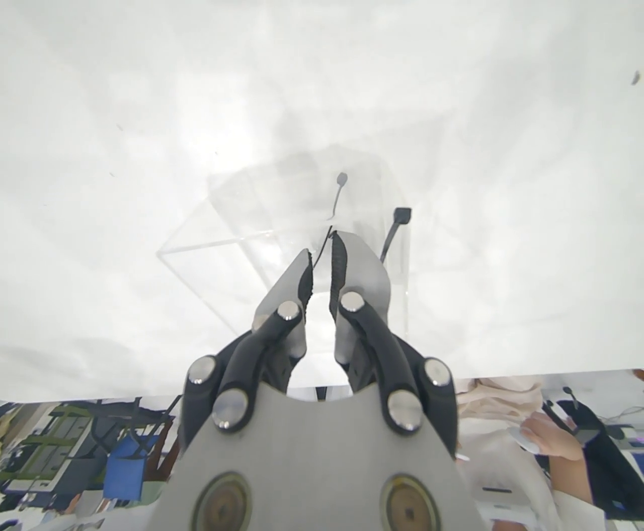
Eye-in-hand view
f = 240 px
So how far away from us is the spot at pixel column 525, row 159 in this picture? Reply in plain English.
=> Seen from the camera, the spot at pixel column 525, row 159 lies at a depth of 0.10 m.
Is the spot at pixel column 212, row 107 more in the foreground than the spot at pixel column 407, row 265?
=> Yes.
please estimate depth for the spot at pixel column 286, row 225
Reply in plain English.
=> The z-distance from the camera to the spot at pixel column 286, row 225 is 0.13 m.
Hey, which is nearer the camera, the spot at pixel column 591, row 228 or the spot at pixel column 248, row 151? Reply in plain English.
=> Between the spot at pixel column 591, row 228 and the spot at pixel column 248, row 151, the one that comes first in depth is the spot at pixel column 248, row 151.
